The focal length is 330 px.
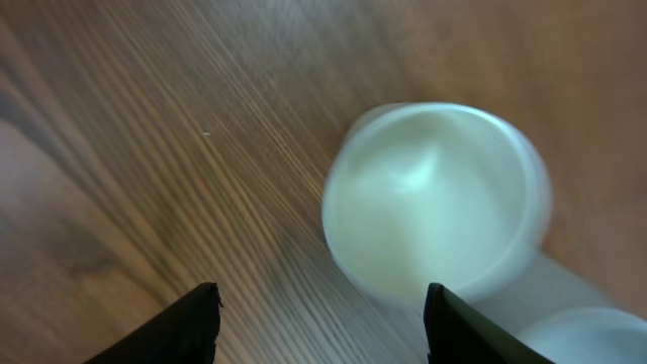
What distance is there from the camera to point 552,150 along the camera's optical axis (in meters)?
0.189

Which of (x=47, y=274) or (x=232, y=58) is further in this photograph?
(x=47, y=274)

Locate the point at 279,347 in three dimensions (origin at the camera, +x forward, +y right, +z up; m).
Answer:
(0.251, -0.035, -0.126)

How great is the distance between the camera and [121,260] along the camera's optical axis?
0.228 m

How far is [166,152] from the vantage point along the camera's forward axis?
0.652 ft

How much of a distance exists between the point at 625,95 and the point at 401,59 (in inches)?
4.88

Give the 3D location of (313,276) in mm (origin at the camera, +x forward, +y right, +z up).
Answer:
(226, -7, -64)

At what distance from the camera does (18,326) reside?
0.255 metres

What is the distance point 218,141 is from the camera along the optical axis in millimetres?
195

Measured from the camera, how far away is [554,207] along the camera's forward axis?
0.202 meters

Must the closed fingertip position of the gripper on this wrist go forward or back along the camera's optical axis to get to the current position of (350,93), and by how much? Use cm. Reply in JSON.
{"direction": "forward", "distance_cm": 8.7}

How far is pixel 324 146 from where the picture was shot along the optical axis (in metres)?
0.193

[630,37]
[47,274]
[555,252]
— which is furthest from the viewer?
[47,274]

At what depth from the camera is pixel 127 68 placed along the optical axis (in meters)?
0.182

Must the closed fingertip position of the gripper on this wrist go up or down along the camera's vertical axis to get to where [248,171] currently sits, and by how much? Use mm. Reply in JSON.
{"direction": "up", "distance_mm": 41}

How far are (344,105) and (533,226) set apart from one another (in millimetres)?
143

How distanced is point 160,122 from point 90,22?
0.061 metres

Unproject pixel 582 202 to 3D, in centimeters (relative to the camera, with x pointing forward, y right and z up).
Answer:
(20.0, 15.9, -1.2)

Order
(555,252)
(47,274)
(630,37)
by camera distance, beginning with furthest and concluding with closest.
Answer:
1. (47,274)
2. (555,252)
3. (630,37)

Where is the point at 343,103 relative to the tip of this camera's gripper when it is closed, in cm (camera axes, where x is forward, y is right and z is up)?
(8.9, 1.1, 7.8)

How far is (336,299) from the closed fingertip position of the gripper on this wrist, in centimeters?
14.6

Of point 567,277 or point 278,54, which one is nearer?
point 278,54

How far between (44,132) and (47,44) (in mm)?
52

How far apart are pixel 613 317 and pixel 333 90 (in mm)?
246

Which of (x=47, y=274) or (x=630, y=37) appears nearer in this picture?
(x=630, y=37)

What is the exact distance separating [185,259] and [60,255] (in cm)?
9.1

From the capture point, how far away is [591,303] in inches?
8.86
